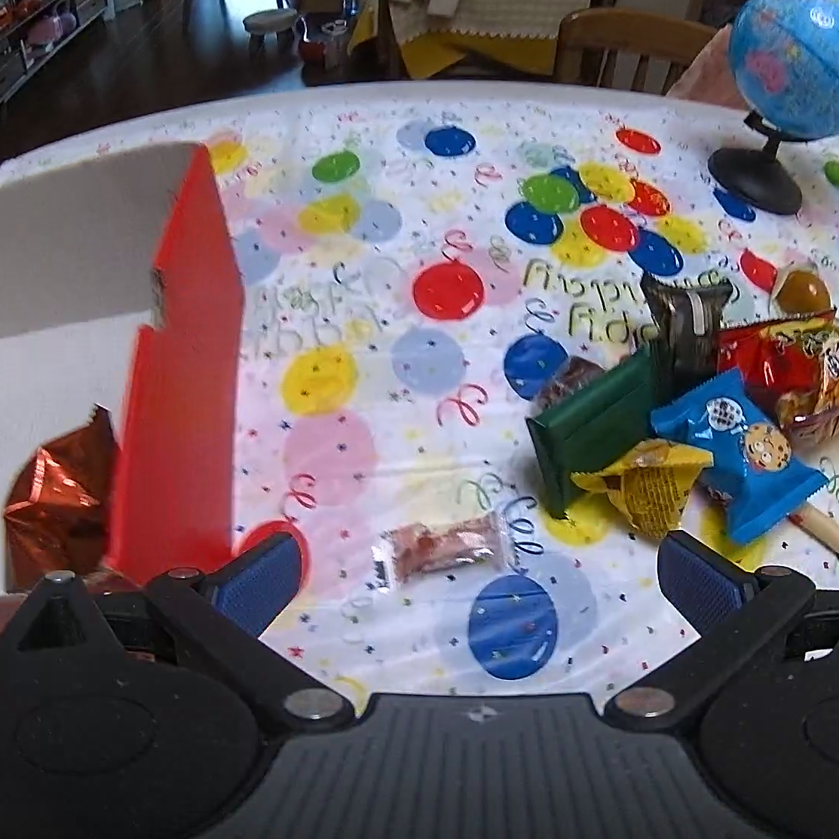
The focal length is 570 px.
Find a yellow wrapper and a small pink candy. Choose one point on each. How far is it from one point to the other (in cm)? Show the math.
Yellow wrapper: pixel (653, 488), depth: about 23.6 cm
Small pink candy: pixel (445, 549), depth: about 23.2 cm
Gap across the image: about 9.3 cm
Depth gap = 23.6 - 23.2 = 0.4 cm
Straight-line distance = sqrt(gap across the image^2 + depth gap^2) = sqrt(9.3^2 + 0.4^2) = 9.3 cm
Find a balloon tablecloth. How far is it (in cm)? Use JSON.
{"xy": [366, 262], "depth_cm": 33.8}
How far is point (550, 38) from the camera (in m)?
1.645
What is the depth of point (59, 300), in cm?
27.3
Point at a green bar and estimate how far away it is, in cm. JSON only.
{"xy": [592, 421], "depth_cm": 24.8}
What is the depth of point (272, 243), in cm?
34.1
